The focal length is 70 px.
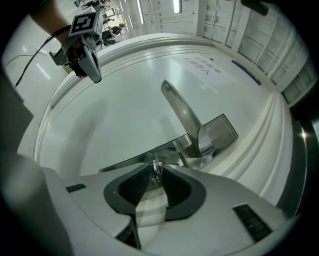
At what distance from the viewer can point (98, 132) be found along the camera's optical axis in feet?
0.591

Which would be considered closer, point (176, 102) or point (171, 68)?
point (176, 102)

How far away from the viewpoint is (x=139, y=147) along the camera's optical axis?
6.11 inches

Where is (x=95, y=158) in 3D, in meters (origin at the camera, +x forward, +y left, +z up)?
(0.151, 0.164, -0.083)

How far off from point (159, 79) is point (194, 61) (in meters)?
0.252

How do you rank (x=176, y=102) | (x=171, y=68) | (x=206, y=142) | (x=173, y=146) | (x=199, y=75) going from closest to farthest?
1. (x=206, y=142)
2. (x=176, y=102)
3. (x=173, y=146)
4. (x=199, y=75)
5. (x=171, y=68)

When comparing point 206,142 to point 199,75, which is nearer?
point 206,142

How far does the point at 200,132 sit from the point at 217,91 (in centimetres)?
22.5

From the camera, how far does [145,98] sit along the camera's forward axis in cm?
20.9

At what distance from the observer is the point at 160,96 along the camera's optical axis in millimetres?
206

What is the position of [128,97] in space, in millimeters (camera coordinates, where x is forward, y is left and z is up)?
(219, 97, 92)

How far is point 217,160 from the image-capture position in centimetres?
12.4

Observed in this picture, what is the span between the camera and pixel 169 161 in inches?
5.23

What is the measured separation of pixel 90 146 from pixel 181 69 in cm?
41.9

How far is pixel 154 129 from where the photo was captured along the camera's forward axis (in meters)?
0.168

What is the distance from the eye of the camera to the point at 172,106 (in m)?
0.118

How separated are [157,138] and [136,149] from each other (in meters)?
0.051
